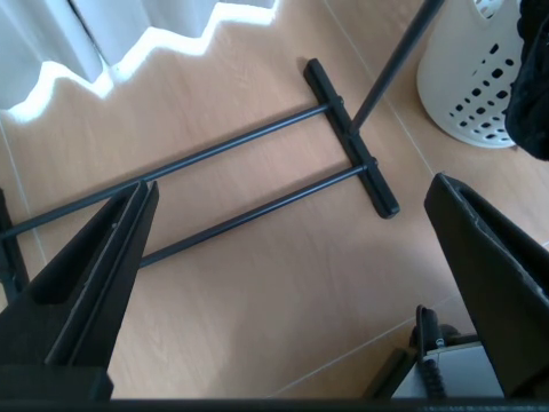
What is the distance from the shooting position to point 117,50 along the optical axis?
79.2 cm

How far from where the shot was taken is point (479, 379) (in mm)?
503

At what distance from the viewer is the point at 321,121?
859 mm

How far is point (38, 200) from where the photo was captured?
2.490ft

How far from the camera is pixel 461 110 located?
78.3cm

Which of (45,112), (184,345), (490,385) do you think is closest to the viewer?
(490,385)

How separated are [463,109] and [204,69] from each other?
0.571 m

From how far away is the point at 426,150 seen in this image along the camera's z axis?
33.94 inches

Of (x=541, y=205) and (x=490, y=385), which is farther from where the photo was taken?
(x=541, y=205)

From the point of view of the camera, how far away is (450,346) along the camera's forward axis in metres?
0.511

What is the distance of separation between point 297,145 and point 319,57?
0.241m

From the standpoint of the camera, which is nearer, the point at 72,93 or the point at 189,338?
the point at 189,338

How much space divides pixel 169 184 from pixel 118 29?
1.101 feet

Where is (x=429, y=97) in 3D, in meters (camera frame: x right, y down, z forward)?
(0.344, -0.241, 0.843)

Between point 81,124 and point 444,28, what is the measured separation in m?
0.769

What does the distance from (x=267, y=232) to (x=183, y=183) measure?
0.675 ft

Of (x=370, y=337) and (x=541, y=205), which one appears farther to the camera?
(x=541, y=205)

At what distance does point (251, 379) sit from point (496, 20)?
72.7cm

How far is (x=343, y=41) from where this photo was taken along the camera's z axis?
928 mm

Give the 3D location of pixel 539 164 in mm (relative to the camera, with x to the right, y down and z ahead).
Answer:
(609, -96, 877)

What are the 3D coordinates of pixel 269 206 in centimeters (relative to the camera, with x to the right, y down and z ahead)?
(-1.1, 0.1, 78.5)

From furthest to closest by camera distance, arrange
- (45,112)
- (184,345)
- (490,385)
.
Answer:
1. (45,112)
2. (184,345)
3. (490,385)

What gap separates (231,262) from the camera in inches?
29.87
